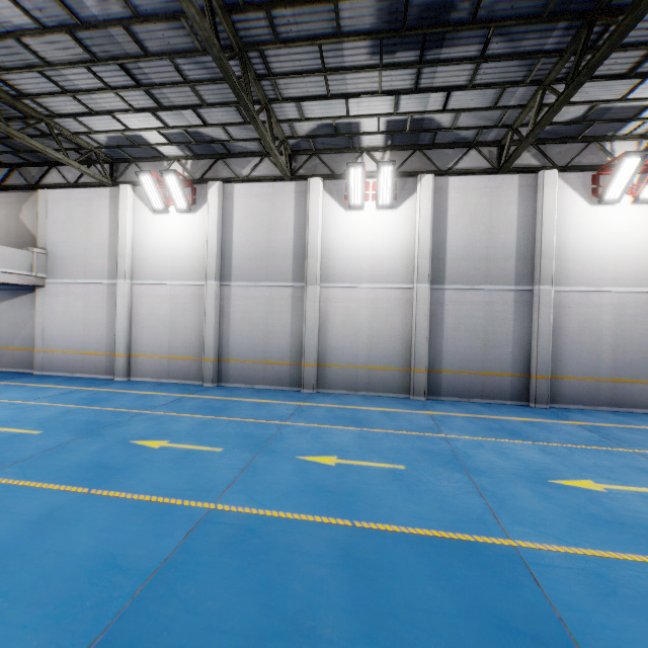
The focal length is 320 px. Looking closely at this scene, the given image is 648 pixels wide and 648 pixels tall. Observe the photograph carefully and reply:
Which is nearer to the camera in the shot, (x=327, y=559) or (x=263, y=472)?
(x=327, y=559)

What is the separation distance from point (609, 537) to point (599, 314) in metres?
9.17

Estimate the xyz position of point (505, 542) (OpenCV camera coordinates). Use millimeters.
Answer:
(2281, 2738, 4066)

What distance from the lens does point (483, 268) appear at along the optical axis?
1139 cm

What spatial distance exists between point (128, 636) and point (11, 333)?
17.2 m

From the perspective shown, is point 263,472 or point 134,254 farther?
point 134,254

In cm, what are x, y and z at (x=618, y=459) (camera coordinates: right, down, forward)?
(617, 284, 680)

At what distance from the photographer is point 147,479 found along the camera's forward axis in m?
5.34

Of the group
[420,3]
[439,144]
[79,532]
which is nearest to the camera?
[79,532]

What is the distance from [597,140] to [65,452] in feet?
56.3

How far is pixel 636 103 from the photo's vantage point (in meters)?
9.25

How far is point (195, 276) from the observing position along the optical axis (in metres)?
13.0

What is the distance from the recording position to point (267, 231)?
41.1 feet

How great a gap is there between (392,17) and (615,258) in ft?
33.1

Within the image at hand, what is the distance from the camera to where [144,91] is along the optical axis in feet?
30.5

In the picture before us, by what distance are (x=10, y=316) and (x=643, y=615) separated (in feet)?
68.2

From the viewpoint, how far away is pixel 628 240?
35.2 ft

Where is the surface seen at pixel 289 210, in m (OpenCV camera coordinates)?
(-1.34, -4.36, 12.41)

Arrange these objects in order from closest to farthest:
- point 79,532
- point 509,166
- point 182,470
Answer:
1. point 79,532
2. point 182,470
3. point 509,166

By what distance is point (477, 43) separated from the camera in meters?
7.43

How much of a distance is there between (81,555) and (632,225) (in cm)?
1584

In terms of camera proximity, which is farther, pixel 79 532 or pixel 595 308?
pixel 595 308

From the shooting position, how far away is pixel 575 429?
870 centimetres
